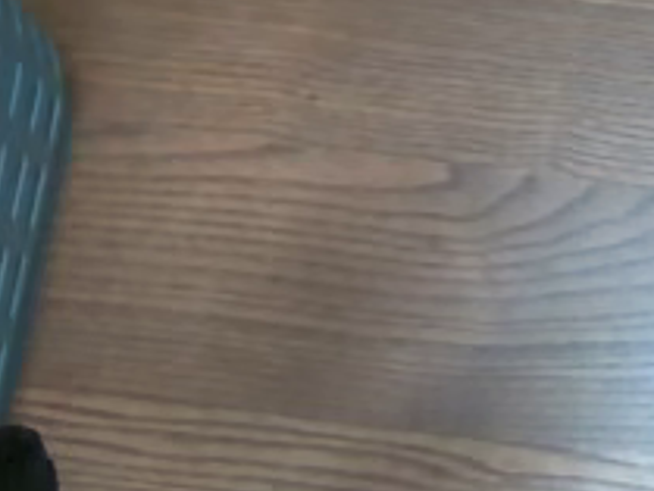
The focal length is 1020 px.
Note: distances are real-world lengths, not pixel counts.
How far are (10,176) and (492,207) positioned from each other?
0.203m

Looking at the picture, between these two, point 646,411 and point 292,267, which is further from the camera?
point 292,267

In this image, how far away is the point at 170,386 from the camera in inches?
19.38

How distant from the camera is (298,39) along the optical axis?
0.504 metres

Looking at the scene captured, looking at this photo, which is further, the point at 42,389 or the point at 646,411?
the point at 42,389

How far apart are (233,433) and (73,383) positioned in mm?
75

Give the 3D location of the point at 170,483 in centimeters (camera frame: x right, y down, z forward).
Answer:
(-6.4, 10.2, 48.6)

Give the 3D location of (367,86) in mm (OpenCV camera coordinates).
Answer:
(20, -77, 494)

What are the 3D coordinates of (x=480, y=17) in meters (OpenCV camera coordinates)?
(0.074, -0.111, 0.489)

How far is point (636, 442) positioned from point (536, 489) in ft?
0.160

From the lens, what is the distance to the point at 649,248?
0.459 m

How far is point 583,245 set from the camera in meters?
0.464

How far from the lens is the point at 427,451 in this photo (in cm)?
46.6

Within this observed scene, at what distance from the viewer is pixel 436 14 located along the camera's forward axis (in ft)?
1.618

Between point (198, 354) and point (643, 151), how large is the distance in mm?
224

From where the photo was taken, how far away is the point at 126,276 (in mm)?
504

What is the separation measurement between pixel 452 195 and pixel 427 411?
9.9cm

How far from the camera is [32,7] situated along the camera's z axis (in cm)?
53.1

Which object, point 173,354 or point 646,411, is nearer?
point 646,411

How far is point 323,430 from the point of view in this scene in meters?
0.476
